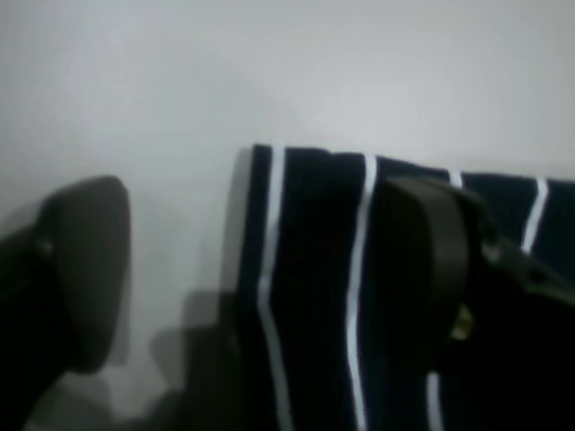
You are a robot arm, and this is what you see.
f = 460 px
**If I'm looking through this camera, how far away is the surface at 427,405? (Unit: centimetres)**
12.2

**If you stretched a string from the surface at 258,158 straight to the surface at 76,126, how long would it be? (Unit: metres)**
0.044

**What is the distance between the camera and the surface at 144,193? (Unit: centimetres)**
11.1

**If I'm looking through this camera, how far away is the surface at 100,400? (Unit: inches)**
4.5

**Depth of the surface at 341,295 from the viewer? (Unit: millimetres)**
119

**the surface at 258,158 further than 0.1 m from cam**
Yes

